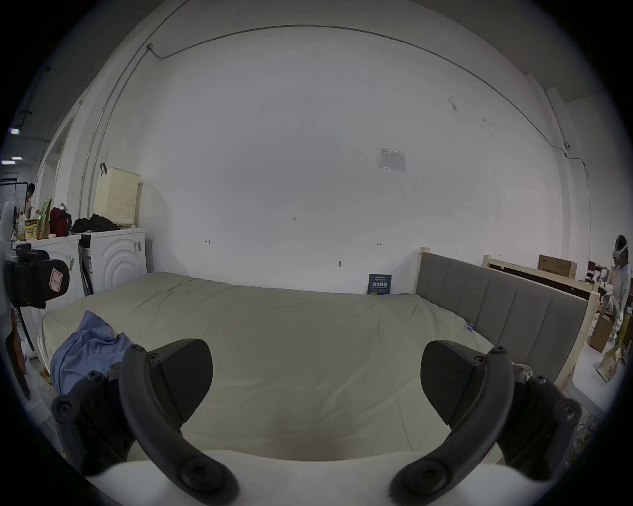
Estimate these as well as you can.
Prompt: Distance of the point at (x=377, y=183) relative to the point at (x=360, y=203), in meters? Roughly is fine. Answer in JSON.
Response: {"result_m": 0.20}

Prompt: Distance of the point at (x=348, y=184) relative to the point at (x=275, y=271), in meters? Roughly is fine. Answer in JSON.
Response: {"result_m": 0.79}

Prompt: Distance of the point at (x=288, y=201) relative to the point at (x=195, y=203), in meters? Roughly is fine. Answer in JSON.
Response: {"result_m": 0.73}

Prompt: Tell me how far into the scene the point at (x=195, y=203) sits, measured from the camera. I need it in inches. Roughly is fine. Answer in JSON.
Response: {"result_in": 48}

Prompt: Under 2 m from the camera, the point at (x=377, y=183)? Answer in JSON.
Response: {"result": true}

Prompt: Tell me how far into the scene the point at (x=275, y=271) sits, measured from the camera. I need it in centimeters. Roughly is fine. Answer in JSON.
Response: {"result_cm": 128}

